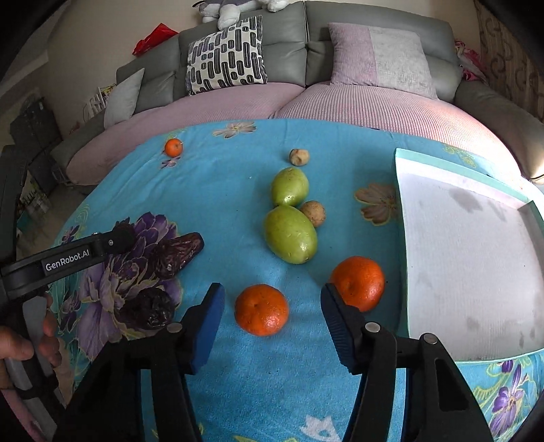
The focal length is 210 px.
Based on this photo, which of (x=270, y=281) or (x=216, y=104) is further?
(x=216, y=104)

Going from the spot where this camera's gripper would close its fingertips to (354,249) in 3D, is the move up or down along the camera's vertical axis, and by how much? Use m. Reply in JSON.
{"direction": "up", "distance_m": 0.023}

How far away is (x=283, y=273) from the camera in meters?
0.16

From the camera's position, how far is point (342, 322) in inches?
3.15

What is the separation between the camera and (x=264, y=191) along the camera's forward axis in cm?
23.3

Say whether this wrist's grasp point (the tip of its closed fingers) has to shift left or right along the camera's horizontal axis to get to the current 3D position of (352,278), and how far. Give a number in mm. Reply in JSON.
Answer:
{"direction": "right", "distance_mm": 51}

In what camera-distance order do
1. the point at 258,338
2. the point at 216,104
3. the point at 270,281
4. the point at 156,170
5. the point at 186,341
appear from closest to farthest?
the point at 186,341 < the point at 258,338 < the point at 270,281 < the point at 156,170 < the point at 216,104

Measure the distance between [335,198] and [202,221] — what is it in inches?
5.65

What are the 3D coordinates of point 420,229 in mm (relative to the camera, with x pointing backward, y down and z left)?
(-163, -4, -144)

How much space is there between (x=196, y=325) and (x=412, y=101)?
666 mm

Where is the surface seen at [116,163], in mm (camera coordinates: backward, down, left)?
(-661, -298, 651)

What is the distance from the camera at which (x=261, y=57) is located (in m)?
0.65

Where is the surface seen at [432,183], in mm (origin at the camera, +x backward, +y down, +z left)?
(-201, -65, -205)

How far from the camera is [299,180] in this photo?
19.8 cm

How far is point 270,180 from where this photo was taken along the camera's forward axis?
0.25 m

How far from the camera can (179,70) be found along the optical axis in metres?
0.88

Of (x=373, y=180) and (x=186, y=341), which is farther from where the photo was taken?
(x=373, y=180)

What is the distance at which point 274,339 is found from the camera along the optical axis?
0.13 m

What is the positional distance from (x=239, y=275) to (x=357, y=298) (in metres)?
0.09

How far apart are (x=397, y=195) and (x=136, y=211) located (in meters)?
0.32

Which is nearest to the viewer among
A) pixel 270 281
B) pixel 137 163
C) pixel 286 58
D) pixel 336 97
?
pixel 270 281

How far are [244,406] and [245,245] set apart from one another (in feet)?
0.43

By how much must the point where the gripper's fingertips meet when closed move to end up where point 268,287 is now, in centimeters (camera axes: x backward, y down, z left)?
(-0.6, -0.1, 0.3)

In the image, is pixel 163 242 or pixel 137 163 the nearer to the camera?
pixel 163 242

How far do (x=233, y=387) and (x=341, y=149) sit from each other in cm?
30.4

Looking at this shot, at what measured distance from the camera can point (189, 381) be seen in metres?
0.11

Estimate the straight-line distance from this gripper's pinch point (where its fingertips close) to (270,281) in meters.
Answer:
0.03
